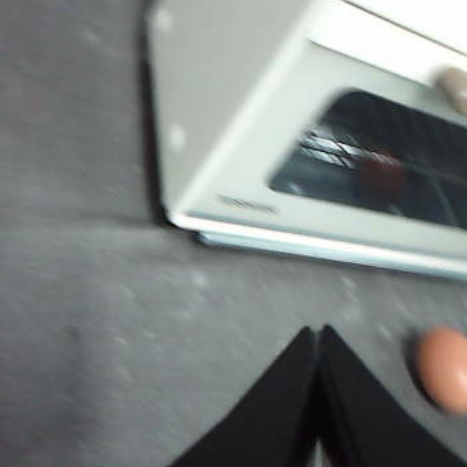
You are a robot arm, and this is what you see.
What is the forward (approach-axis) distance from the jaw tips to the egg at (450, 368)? ~240 mm
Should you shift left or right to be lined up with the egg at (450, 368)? Right
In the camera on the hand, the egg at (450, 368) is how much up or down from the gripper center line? Down 183 mm
